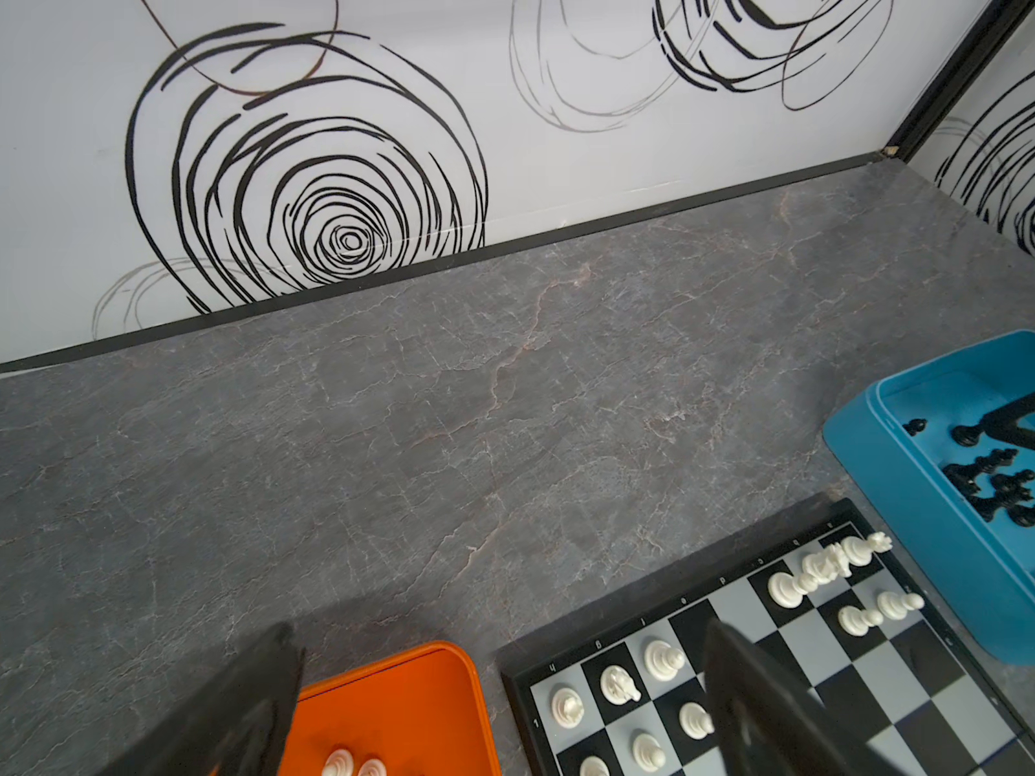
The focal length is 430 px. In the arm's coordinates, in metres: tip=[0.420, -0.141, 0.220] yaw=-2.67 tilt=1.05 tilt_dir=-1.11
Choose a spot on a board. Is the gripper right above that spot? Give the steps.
Board: at (902, 683)
Where the gripper would land: (493, 684)
Gap right in the picture ≈ 0.247 m
Gap up in the picture ≈ -0.004 m
Picture right, in the arm's axes = (cos(yaw), sin(yaw)) = (cos(-2.67), sin(-2.67)) = (-0.891, -0.454)
Picture up, in the arm's axes = (-sin(yaw), cos(yaw)) = (0.454, -0.891)
Move = gap right × picture right + gap up × picture up = 0.247 × (-0.891, -0.454) + (-0.004) × (0.454, -0.891) = (-0.222, -0.109) m
Target = tip + move = (0.420, -0.141) + (-0.222, -0.109) = (0.198, -0.250) m
Length of the move = √((-0.222)² + (-0.109)²) = 0.247 m
Lined up (within 0.02 m)? 0.247 ≥ 0.02, so no
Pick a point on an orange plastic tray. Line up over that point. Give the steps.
Orange plastic tray: at (401, 709)
Where the gripper would land: (493, 684)
Gap right in the picture ≈ -0.055 m
Gap up in the picture ≈ -0.011 m
Picture right, in the arm's axes = (cos(yaw), sin(yaw)) = (cos(-2.67), sin(-2.67)) = (-0.891, -0.454)
Picture up, in the arm's axes = (-sin(yaw), cos(yaw)) = (0.454, -0.891)
Move = gap right × picture right + gap up × picture up = -0.055 × (-0.891, -0.454) + (-0.011) × (0.454, -0.891) = (0.044, 0.035) m
Target = tip + move = (0.420, -0.141) + (0.044, 0.035) = (0.464, -0.106) m
Length of the move = √(0.044² + 0.035²) = 0.056 m
Lined up to begin with (within 0.02 m)? 0.056 ≥ 0.02, so no
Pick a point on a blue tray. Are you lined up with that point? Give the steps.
Blue tray: at (992, 564)
Where the gripper would land: (493, 684)
Gap right in the picture ≈ 0.309 m
Gap up in the picture ≈ 0.053 m
Picture right, in the arm's axes = (cos(yaw), sin(yaw)) = (cos(-2.67), sin(-2.67)) = (-0.891, -0.454)
Picture up, in the arm's axes = (-sin(yaw), cos(yaw)) = (0.454, -0.891)
Move = gap right × picture right + gap up × picture up = 0.309 × (-0.891, -0.454) + 0.053 × (0.454, -0.891) = (-0.251, -0.188) m
Target = tip + move = (0.420, -0.141) + (-0.251, -0.188) = (0.169, -0.329) m
Length of the move = √((-0.251)² + (-0.188)²) = 0.314 m
Lined up (within 0.02 m)? 0.314 ≥ 0.02, so no
